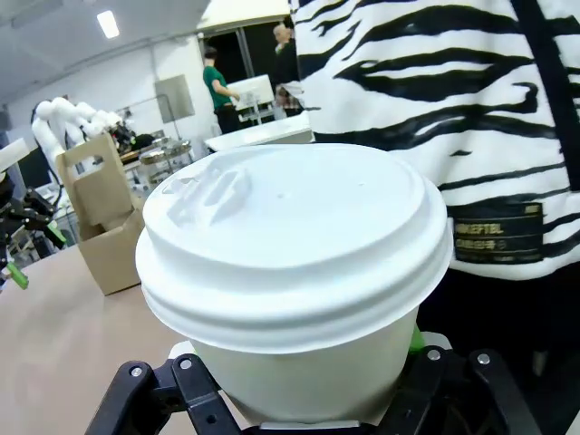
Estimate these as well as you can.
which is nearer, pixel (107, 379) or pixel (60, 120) Pixel (107, 379) is nearer the lens.
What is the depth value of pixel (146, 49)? Roughly 522 cm from the viewpoint.
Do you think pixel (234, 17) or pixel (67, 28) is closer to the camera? Pixel (67, 28) sits closer.
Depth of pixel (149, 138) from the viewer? Approximately 215 cm.
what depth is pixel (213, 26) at About 532 cm.
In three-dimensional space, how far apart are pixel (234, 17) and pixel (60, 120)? About 457 cm apart.
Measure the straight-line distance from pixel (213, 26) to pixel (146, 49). 134 cm or so.
